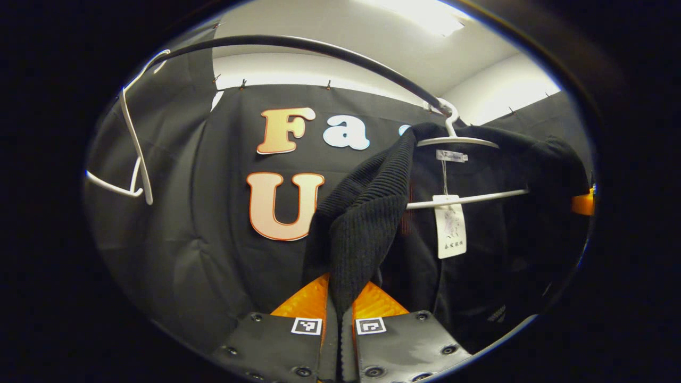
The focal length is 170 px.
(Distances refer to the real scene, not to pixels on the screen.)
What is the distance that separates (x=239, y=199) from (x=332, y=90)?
34.91 inches

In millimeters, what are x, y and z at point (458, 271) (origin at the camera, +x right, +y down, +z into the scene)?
(155, 115, 161)

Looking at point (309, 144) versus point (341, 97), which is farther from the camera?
point (341, 97)

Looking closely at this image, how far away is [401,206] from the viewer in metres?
0.12

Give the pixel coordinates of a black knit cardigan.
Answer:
(362, 223)

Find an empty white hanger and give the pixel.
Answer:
[144, 176]

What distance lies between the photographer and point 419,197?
0.18m

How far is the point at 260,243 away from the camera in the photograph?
0.64 meters

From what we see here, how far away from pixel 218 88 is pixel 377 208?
1290 mm

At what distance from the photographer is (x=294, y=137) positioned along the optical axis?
0.74 m

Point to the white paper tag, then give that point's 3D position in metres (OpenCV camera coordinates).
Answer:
(450,226), at (0.134, 0.045, 0.172)

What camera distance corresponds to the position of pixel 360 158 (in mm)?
776

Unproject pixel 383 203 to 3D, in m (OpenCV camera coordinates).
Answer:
(0.031, 0.008, 0.118)

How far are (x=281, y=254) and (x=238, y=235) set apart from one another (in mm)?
215

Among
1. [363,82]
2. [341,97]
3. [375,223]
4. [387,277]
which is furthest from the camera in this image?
[363,82]

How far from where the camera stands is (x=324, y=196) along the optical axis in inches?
27.88

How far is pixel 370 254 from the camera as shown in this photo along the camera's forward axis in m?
0.11

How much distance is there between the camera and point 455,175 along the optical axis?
0.633ft

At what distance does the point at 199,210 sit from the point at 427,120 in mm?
1400

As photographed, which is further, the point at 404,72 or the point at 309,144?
the point at 404,72
